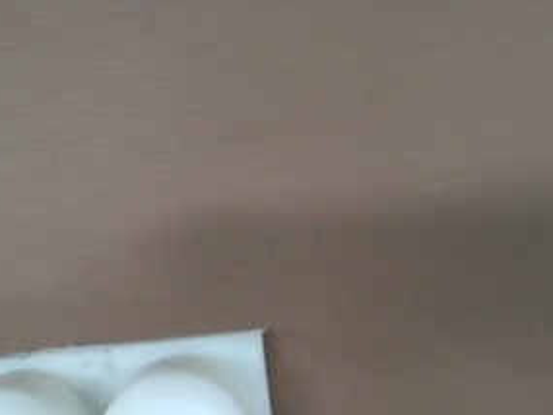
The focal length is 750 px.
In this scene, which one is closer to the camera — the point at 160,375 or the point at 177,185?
the point at 160,375

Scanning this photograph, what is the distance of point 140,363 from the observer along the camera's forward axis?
0.443 feet

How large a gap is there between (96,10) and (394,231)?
72mm

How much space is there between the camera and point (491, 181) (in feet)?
0.485

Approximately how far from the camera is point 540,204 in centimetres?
14.8

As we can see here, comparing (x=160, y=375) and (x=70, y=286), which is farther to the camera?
(x=70, y=286)

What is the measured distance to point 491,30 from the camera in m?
0.148

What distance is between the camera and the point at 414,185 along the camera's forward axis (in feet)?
0.485

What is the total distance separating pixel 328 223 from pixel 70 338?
0.057m

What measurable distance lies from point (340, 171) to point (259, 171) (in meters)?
0.016

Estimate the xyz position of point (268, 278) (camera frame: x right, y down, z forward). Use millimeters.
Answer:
(-2, 14, 148)

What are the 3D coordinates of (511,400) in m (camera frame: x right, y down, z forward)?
(0.046, 0.038, 0.147)

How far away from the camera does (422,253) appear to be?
14.8cm

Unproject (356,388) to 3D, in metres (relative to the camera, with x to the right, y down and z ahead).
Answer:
(0.016, 0.036, 0.148)

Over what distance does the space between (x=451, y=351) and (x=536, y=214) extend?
0.100 ft

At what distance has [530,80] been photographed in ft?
0.485

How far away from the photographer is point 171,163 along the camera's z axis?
0.488ft

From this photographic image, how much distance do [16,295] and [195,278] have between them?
0.037m

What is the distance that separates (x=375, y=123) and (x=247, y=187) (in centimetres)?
2.7

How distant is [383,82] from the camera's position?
5.83 inches

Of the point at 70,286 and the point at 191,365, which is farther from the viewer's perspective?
the point at 70,286
